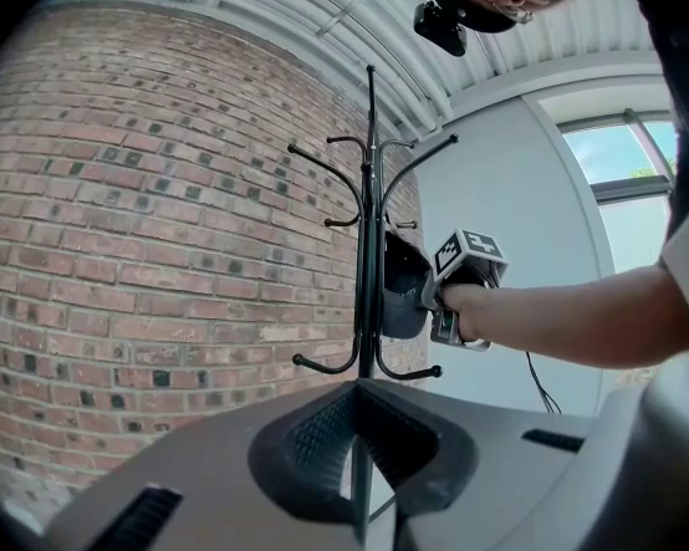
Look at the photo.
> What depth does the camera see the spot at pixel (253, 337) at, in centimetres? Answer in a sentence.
It's roughly 47.7 cm from the lens.
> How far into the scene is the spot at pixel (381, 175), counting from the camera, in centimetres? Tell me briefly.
About 41.5 cm.
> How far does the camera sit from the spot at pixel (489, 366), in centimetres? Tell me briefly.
Approximately 85.5 cm.
